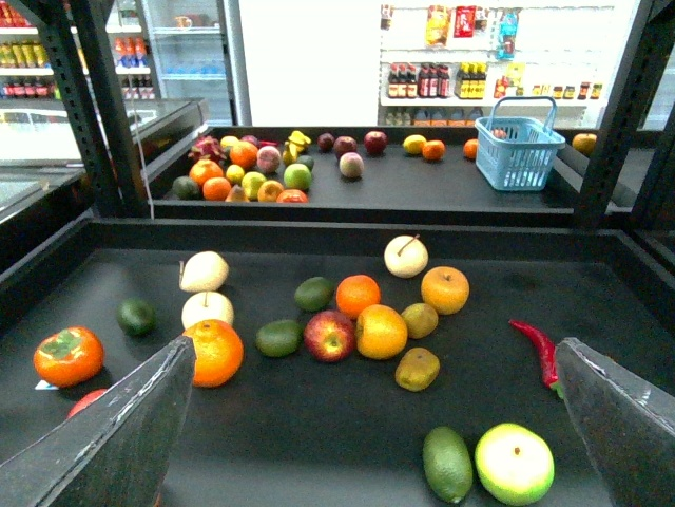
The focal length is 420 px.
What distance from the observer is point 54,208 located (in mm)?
998

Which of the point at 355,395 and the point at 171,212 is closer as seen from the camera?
the point at 355,395

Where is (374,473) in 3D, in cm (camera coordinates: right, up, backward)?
(4.6, -26.4, -51.4)

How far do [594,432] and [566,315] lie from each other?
77.9cm

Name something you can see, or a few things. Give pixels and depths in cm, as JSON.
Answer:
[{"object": "red chilli", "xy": [544, 348], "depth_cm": 66.8}, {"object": "green-white apple", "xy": [514, 463], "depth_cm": 46.9}, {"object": "blue basket", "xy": [514, 152], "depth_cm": 132.2}, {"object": "green oval fruit", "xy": [447, 463], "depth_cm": 48.2}]

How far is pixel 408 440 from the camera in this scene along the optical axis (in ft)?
1.806

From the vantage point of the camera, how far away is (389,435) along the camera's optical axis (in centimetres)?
55.8

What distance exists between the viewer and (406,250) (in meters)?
0.866

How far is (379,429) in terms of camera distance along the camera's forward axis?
0.566 metres

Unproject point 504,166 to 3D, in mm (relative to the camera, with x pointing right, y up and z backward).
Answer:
(535, 296, -1342)

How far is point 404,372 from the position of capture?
61.7 centimetres

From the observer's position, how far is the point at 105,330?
744mm

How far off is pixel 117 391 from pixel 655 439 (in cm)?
9.5

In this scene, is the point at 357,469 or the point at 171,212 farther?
the point at 171,212

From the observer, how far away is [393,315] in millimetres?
675

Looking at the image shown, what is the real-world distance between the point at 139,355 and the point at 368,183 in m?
0.923

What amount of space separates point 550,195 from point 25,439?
1.410 metres

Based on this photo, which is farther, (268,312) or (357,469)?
(268,312)
